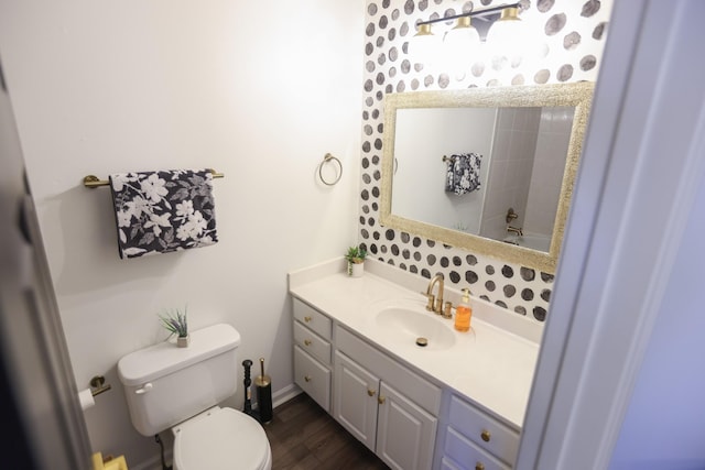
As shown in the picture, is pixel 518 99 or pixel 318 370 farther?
pixel 318 370

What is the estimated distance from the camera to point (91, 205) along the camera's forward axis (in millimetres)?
1352

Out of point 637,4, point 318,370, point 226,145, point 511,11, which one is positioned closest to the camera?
point 637,4

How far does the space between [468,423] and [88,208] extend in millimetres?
1591

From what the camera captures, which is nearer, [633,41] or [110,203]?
[633,41]

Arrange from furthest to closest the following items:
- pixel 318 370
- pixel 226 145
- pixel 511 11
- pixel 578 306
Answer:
pixel 318 370 > pixel 226 145 > pixel 511 11 > pixel 578 306

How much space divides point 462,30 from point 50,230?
1.74 metres

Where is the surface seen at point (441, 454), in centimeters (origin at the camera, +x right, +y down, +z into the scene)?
(36, 88, 148)

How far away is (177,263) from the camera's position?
1.62 meters

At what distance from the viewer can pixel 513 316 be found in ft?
5.40

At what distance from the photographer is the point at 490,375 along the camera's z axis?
1.41 metres

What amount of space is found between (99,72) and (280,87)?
29.0 inches

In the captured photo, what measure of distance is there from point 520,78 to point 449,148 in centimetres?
44

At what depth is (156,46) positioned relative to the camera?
1.39m

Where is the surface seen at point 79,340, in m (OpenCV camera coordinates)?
(-1.06, 0.41, 1.43)

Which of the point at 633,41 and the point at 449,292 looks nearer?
the point at 633,41

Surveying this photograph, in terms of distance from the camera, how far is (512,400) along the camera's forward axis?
128 centimetres

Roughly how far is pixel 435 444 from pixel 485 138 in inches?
52.0

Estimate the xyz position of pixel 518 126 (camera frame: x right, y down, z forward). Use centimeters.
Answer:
(69, -45, 154)

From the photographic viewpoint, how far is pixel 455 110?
173cm

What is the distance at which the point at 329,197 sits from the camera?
2.13 m

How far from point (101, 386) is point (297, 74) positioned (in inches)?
64.4

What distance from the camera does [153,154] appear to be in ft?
4.81
